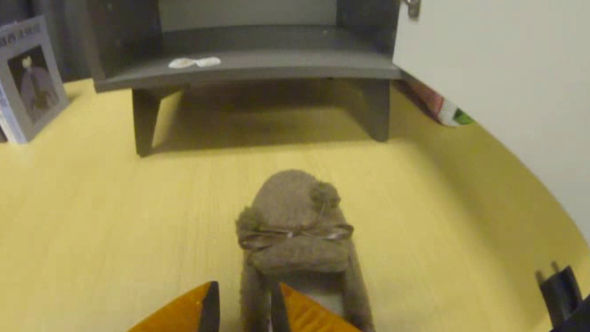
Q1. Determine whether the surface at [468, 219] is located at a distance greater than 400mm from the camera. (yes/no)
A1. no

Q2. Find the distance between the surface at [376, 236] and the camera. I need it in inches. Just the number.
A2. 9.6

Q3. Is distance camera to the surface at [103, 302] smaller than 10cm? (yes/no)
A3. no

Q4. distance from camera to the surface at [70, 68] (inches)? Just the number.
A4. 23.5

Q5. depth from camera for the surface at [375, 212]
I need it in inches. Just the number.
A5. 10.5

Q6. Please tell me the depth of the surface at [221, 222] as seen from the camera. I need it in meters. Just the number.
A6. 0.241

